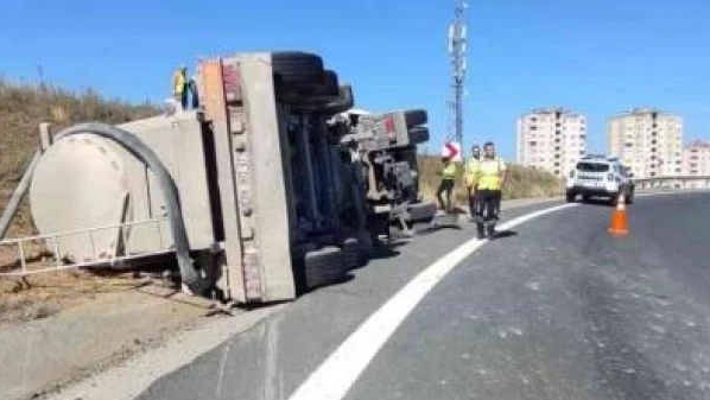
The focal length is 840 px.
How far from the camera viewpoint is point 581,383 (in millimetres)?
5293

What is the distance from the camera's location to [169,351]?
6242mm

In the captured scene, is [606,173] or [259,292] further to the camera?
[606,173]

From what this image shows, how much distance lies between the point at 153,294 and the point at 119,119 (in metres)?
10.3

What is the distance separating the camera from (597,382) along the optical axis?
534 cm

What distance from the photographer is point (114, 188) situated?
8.64m

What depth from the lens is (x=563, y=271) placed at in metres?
10.8

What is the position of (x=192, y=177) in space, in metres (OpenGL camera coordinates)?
(-1.60, 0.22, -8.22)

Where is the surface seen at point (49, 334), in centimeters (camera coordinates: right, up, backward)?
(-242, -106, -652)

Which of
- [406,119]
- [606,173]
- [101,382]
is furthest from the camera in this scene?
[606,173]

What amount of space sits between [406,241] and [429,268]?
396 cm

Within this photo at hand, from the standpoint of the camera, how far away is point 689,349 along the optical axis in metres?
6.36

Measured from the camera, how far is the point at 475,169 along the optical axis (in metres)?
16.1

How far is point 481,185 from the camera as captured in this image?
15820 millimetres

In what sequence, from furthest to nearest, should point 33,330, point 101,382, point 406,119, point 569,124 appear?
point 569,124 > point 406,119 > point 33,330 > point 101,382

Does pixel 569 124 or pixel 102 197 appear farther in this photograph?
pixel 569 124

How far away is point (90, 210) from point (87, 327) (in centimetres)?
219

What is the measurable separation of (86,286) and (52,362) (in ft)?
9.29

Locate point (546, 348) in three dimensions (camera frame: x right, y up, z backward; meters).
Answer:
(1.39, -1.08, -6.24)

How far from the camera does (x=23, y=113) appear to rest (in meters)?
15.3

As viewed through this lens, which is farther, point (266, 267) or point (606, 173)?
point (606, 173)

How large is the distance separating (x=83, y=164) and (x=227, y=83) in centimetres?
190

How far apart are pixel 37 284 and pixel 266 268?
2603 millimetres
